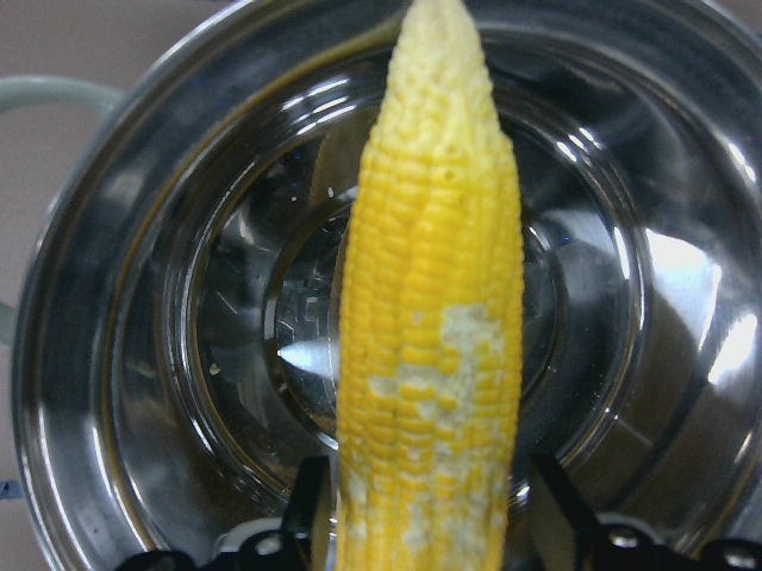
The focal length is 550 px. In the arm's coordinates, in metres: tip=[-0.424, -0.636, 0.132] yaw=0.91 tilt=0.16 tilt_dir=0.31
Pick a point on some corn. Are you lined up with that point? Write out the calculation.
Corn: at (430, 383)
Spot straight below the gripper: (426, 484)
Gap right in the image ~ -0.002 m
Gap up in the image ~ 0.037 m
Image right, in the arm's axes = (cos(yaw), sin(yaw)) = (cos(0.91), sin(0.91)) = (0.614, 0.790)
Image up, in the arm's axes = (-sin(yaw), cos(yaw)) = (-0.790, 0.614)
Move = gap right * image right + gap up * image up = -0.002 * (0.614, 0.790) + 0.037 * (-0.790, 0.614) = (-0.030, 0.021) m
Goal = tip + move = (-0.424, -0.636) + (-0.030, 0.021) = (-0.454, -0.615) m
Length of the move = sqrt((-0.030)**2 + 0.021**2) = 0.037 m
Lined up (within 0.02 m)? 0.037 >= 0.02, so no
